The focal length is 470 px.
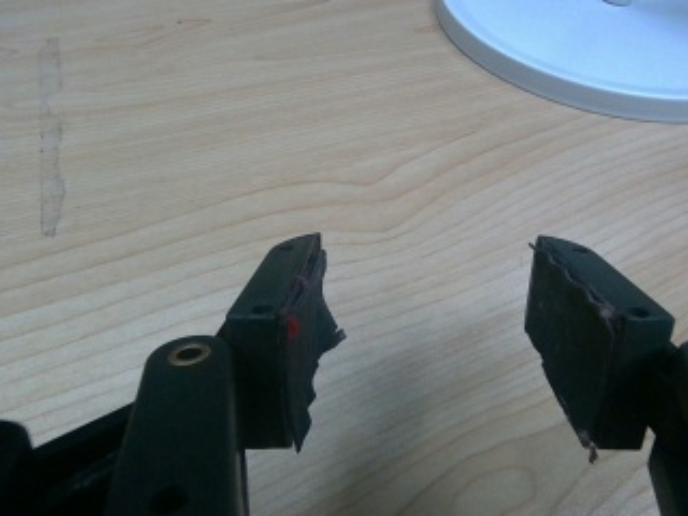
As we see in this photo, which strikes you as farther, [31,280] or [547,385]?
[31,280]

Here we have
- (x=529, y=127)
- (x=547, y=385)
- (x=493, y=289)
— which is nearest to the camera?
(x=547, y=385)

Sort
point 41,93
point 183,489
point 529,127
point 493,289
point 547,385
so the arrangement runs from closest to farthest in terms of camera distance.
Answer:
point 183,489 → point 547,385 → point 493,289 → point 529,127 → point 41,93

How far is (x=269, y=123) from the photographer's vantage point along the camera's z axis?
0.717ft

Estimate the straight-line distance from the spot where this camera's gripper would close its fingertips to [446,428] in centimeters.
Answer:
4.7

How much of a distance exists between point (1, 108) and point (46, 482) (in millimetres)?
231

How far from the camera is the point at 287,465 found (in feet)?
0.423

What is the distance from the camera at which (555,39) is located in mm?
233

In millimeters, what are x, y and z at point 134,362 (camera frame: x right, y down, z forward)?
(-65, 32, 151)

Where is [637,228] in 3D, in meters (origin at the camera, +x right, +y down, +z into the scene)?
(0.114, -0.011, 0.171)

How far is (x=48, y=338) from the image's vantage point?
0.157 meters

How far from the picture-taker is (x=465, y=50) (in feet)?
0.804

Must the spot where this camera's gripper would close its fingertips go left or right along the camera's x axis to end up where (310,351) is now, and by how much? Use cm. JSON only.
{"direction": "left", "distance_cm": 2.6}

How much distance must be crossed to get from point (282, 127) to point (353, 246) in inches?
3.00

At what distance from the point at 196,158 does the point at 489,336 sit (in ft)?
0.465

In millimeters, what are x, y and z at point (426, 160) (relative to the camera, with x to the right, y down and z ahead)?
(36, -42, 199)

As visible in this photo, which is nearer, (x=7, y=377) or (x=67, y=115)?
(x=7, y=377)

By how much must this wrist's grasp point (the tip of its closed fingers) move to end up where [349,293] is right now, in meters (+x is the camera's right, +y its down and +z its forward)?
(-0.018, 0.005, 0.049)

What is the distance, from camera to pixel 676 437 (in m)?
0.063

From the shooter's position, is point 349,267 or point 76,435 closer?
point 76,435

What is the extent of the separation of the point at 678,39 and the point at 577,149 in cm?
10.6

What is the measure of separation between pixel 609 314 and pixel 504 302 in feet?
0.283

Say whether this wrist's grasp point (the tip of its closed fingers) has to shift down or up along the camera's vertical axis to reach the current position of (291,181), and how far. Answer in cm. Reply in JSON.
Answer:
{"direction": "up", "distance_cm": 3.9}

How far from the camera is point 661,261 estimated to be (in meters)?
0.161

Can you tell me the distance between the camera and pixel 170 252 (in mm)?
176

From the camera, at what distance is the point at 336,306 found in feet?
0.519

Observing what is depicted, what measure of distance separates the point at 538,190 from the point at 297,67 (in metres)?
0.139
